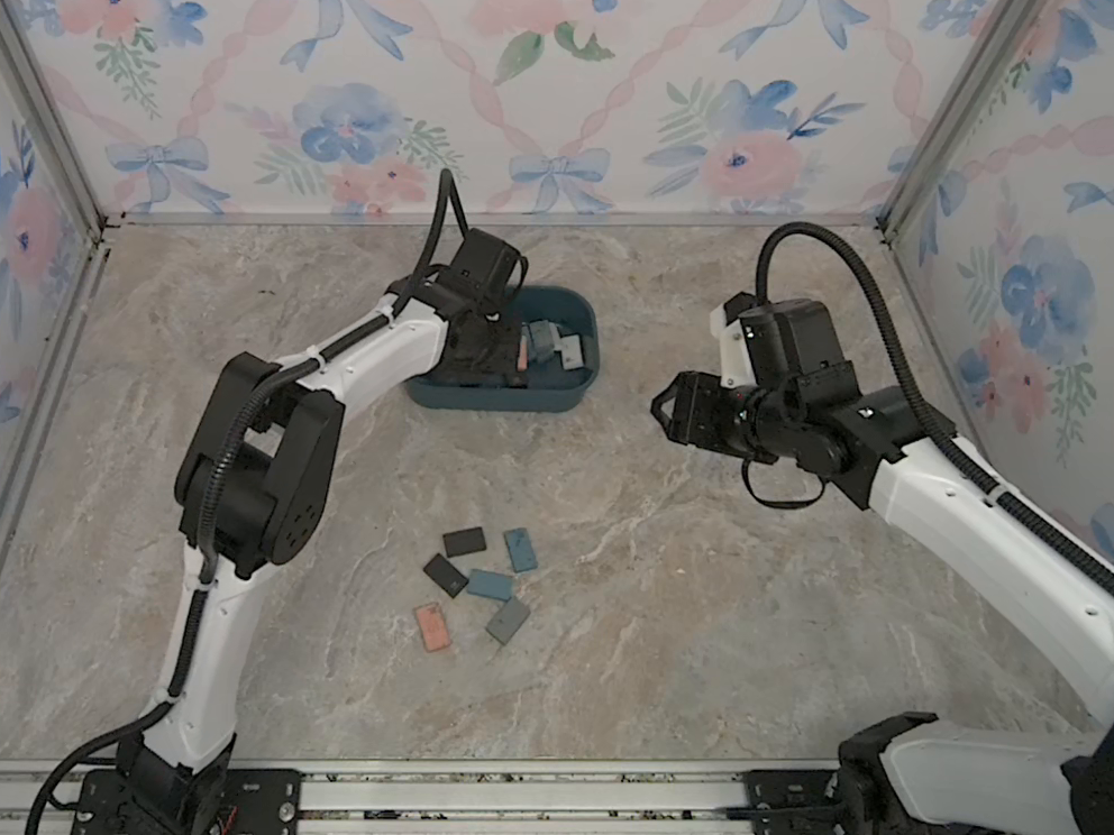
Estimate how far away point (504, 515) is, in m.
0.94
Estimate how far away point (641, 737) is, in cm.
80.1
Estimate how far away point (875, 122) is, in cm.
113.3
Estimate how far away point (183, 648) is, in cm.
60.7
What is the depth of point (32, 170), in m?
1.11
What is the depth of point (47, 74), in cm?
106.3
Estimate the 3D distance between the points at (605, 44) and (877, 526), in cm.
64.9
